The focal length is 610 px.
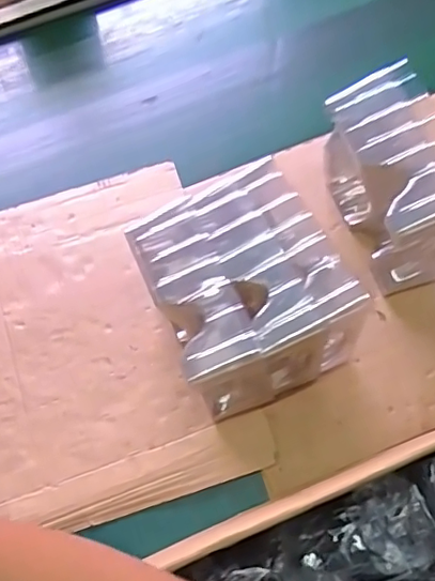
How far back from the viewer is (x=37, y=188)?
0.774m

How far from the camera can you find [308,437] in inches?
23.27

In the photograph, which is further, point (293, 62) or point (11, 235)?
point (293, 62)

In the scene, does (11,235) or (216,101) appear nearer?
(11,235)

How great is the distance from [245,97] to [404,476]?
1.734 feet

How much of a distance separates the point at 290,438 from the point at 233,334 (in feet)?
0.489

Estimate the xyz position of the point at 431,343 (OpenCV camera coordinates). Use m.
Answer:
(0.223, 0.057, 0.624)

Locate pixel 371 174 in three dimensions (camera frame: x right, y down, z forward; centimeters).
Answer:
(16.8, -12.1, 68.3)

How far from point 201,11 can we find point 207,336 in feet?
1.735

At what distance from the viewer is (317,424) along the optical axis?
59.5cm

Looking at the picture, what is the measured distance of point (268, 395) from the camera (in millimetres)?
591

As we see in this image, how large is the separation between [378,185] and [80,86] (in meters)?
0.405

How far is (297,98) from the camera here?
32.08 inches

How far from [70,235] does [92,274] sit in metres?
0.055

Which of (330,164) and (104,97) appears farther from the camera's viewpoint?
(104,97)

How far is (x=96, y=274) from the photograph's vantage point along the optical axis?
0.684 m

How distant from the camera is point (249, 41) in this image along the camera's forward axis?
0.840 m

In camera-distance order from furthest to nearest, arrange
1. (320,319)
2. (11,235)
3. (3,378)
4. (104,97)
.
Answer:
(104,97) > (11,235) > (3,378) > (320,319)

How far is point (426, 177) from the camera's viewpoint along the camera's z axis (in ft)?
1.826

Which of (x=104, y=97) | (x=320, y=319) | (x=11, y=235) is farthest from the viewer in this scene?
(x=104, y=97)

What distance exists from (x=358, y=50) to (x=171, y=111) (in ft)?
0.839

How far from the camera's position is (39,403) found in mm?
625

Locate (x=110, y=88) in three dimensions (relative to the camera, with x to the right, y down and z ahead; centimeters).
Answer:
(-13.4, -24.8, 82.1)
